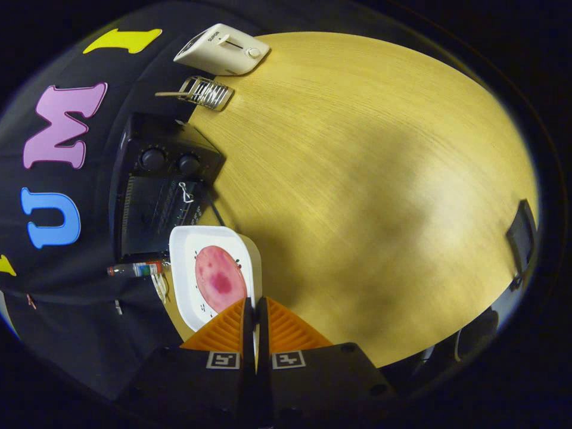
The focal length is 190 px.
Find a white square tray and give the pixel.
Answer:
[182,241]

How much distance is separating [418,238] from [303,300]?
16.4 centimetres

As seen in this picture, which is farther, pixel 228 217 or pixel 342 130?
pixel 228 217

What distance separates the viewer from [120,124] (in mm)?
397

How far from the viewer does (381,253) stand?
0.181 m

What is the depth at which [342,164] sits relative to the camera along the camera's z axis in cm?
20.8

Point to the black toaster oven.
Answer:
(158, 202)

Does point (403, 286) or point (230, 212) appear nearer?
point (403, 286)

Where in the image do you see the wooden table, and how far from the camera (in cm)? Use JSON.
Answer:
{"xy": [378, 179], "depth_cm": 18.5}

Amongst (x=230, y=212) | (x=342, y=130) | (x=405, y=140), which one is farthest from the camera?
(x=230, y=212)

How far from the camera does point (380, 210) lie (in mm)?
184

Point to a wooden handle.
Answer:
[169, 95]

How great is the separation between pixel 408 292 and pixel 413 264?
1.41 inches

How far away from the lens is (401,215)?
0.559 feet

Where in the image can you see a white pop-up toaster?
[223, 50]

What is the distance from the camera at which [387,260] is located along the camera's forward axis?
0.577 feet

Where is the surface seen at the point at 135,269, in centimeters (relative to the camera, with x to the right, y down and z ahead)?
(-46.2, 19.8, 43.8)

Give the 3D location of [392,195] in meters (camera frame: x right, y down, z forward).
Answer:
(0.112, -0.023, 0.176)

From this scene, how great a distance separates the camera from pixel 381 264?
0.589ft

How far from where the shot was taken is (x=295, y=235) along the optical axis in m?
0.243

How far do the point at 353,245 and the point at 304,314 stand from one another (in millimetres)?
125

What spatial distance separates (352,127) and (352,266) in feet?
0.597

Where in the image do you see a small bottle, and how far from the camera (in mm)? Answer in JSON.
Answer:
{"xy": [137, 269], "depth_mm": 442}
